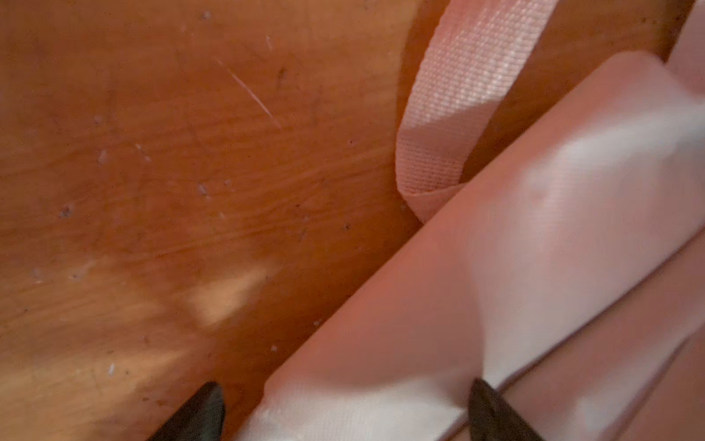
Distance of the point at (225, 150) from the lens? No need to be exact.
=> About 89mm
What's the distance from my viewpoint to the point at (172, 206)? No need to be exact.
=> About 90mm
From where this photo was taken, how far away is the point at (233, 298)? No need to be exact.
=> About 102mm
